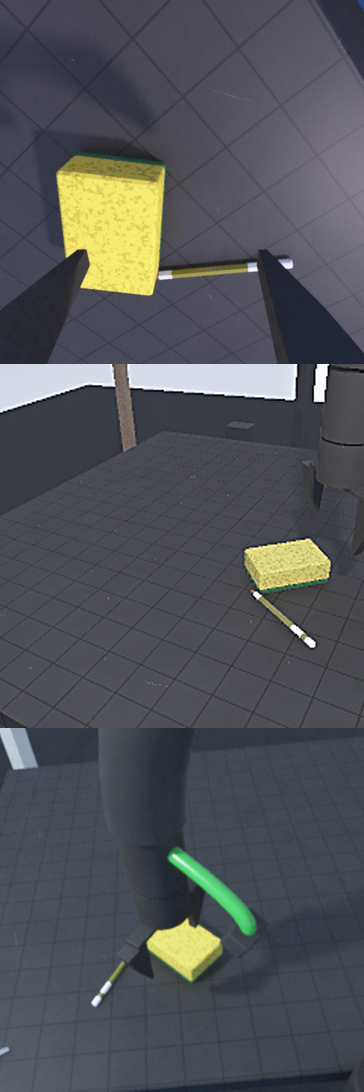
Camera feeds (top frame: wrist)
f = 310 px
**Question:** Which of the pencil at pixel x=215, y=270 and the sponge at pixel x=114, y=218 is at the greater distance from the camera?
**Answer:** The farther one is the pencil.

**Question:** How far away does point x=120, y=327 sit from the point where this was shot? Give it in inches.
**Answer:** That's 11.9in.

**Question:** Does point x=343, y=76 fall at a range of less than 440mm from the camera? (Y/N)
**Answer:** Y.

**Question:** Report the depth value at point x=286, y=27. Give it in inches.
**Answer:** Maybe 6.7in.

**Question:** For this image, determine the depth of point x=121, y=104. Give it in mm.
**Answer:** 201mm from the camera.

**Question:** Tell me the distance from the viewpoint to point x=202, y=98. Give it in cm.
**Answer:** Estimated at 19.4cm.

